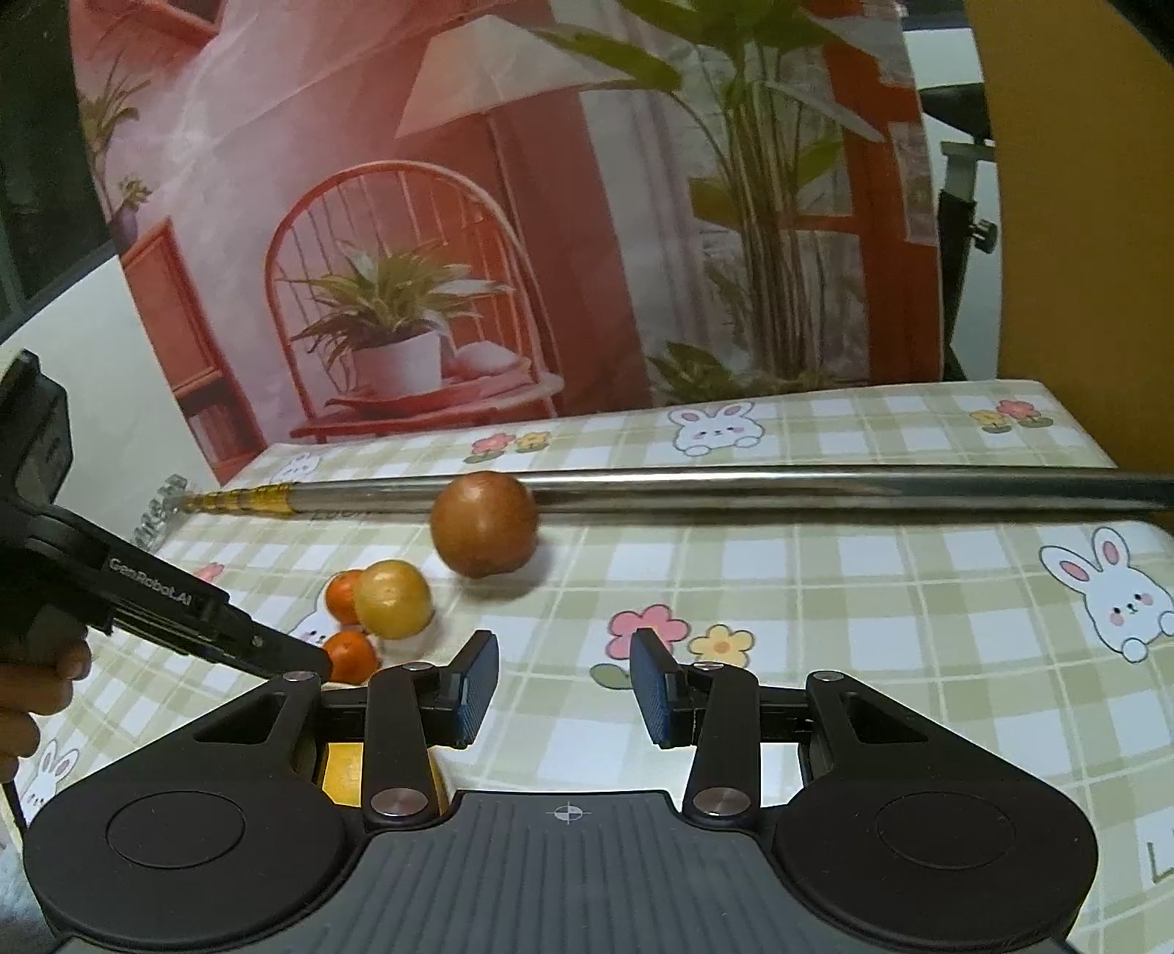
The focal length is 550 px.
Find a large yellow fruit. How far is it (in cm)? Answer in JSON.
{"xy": [393, 597], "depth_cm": 29.4}
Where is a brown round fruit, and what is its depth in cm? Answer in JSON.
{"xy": [483, 521], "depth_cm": 31.3}
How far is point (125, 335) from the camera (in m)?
0.988
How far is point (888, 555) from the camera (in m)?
0.263
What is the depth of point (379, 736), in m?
0.071
